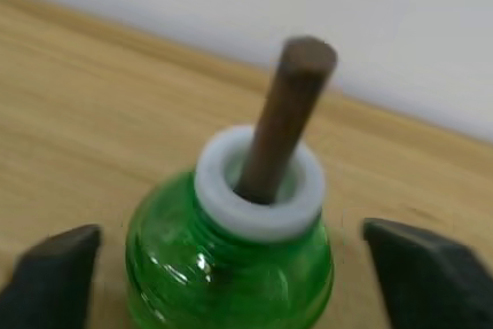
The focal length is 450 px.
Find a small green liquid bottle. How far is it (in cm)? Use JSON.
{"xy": [231, 273], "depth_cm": 7.9}
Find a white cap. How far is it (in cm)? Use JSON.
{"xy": [279, 221], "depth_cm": 7.4}
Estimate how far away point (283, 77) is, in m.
0.058
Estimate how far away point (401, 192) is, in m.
0.136
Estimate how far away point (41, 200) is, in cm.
11.9
